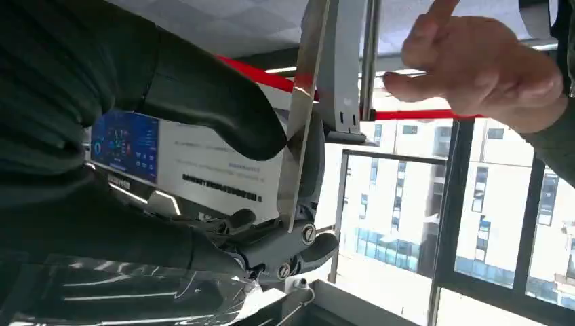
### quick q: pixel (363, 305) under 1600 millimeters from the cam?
no

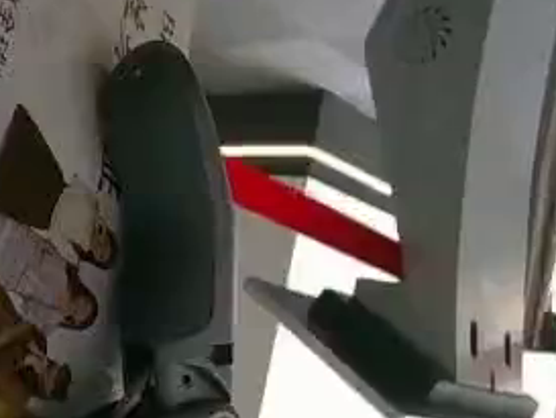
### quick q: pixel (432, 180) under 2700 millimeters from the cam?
yes

